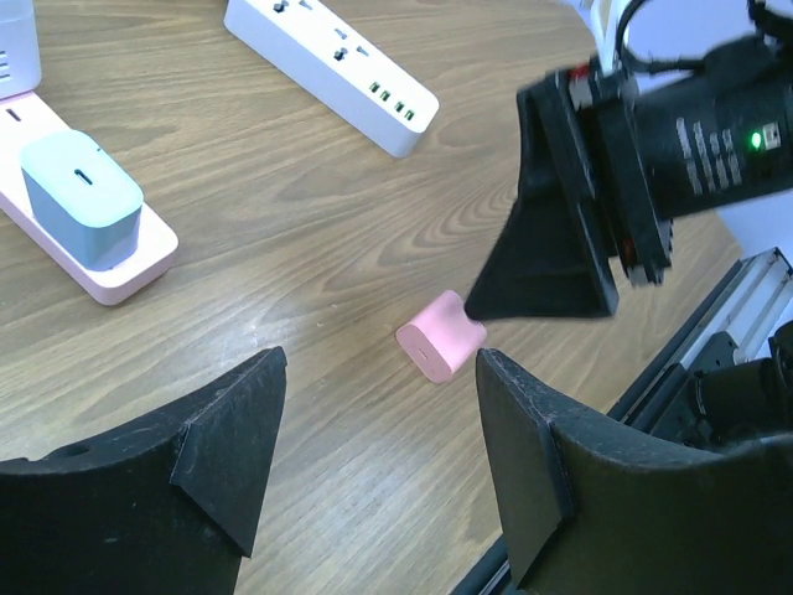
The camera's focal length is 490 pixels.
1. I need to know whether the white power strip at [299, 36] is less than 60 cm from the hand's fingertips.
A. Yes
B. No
A
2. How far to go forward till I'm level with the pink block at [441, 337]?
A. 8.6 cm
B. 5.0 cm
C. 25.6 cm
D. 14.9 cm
A
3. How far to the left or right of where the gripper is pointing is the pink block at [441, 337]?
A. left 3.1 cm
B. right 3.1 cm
B
